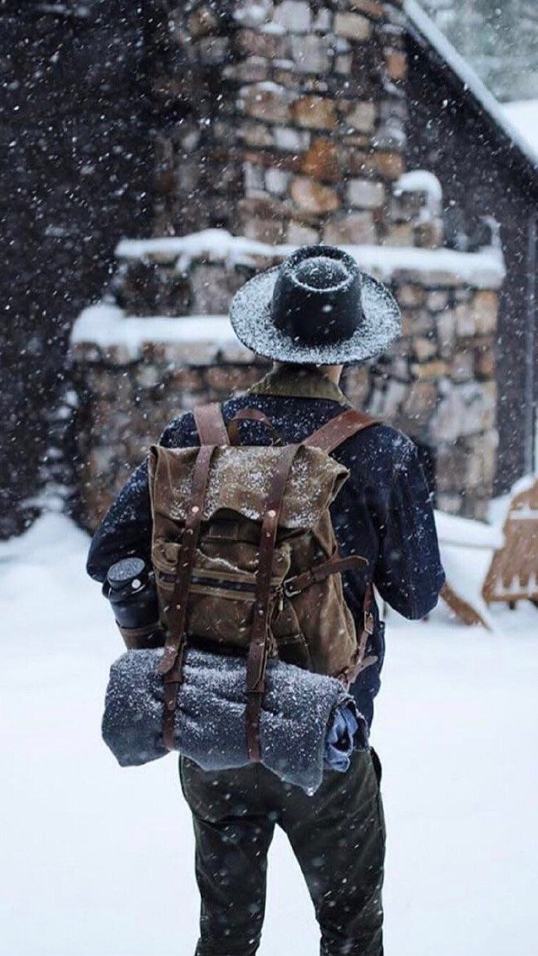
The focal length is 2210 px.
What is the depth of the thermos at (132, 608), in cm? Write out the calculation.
Opposite edges: (123, 558), (143, 648)
Real size across the line of sight ≈ 16.3 cm
Size in the image = √((143 - 123)² + (648 - 558)²) = 92 px
Depth = focal length × real size / size in the image = 2210 × 16.3 / 92 = 391.6 cm
